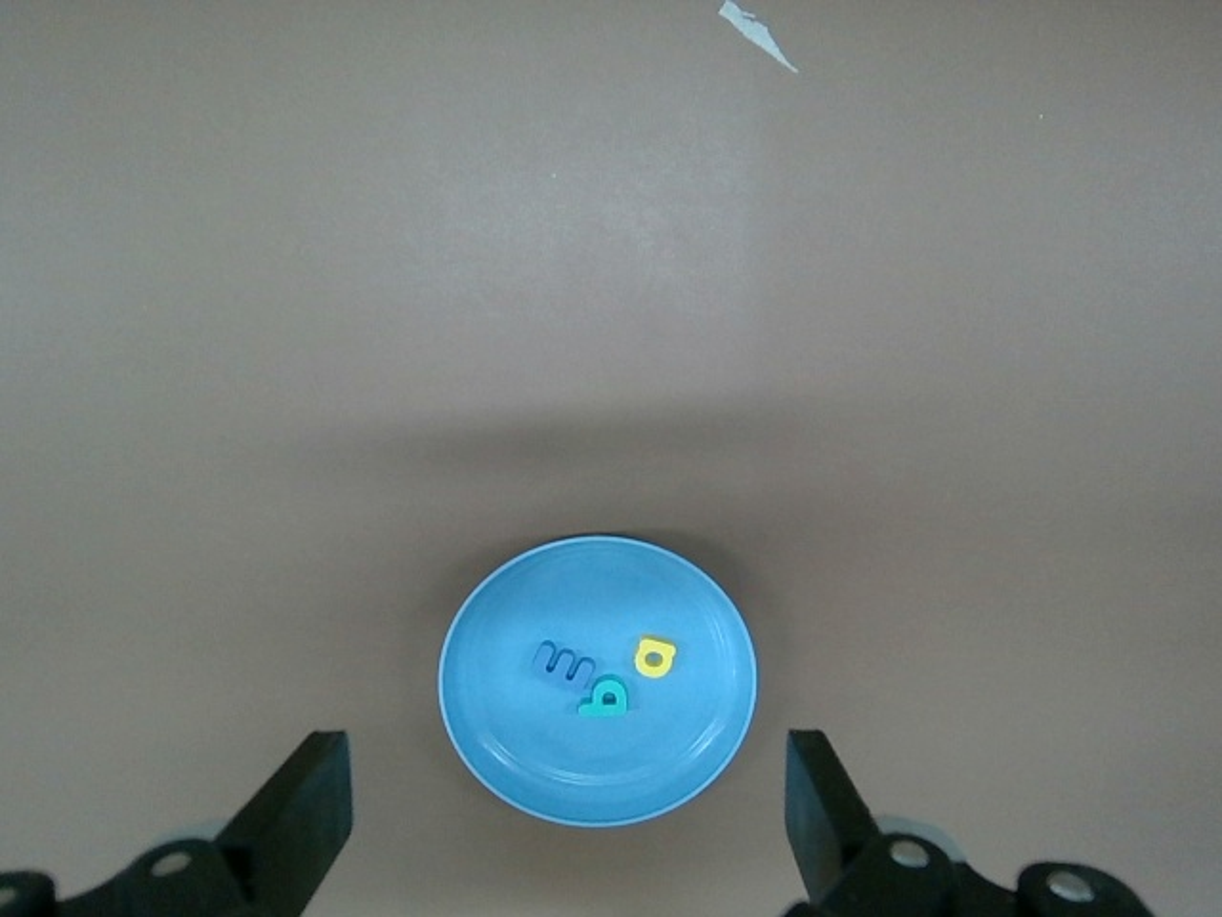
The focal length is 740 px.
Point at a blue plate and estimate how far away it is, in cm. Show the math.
Pixel: (596, 682)
Edges: (440, 682), (755, 682)
Span in pixels = 755 − 440 = 315 px
True span ≈ 19.7 cm
Distance = focal length × true span ÷ span in pixels = 740 × 19.7 ÷ 315 = 46.3 cm
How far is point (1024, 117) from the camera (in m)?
0.424
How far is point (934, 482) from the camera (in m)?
0.466
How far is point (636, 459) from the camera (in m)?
0.458
